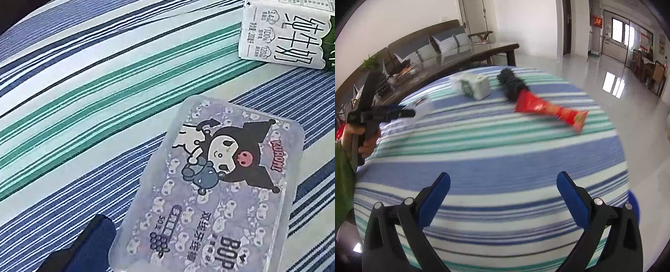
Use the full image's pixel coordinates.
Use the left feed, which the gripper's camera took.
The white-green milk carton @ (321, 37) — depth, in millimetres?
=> Somewhere near 178 millimetres.
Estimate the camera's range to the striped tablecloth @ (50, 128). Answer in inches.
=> It's about 7 inches away.
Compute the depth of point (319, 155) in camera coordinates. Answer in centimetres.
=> Point (319, 155) sits about 16 centimetres away.
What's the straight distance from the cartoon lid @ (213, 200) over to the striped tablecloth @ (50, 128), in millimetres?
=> 113 millimetres or so.
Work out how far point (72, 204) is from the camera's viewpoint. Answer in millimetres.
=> Point (72, 204) sits about 150 millimetres away.
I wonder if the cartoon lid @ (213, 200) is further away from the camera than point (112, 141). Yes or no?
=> no
